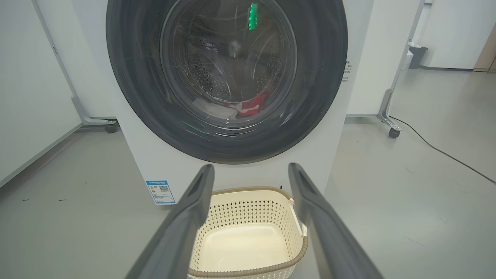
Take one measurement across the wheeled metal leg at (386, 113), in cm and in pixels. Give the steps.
Real size ≈ 23.6 cm
Edge pixels: (383, 98), (393, 138)
Apparent size = √((393 − 383)² + (138 − 98)²) = 41 px
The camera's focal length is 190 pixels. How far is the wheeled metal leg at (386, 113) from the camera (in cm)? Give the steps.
Distance = focal length × real size ÷ apparent size = 190 × 23.6 ÷ 41 = 109.4 cm
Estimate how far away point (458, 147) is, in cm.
94.2
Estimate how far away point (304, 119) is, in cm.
42.1
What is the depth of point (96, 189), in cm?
72.4
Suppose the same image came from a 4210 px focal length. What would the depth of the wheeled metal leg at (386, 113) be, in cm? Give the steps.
Distance = focal length × real size ÷ apparent size = 4210 × 23.6 ÷ 41 = 2423.3 cm
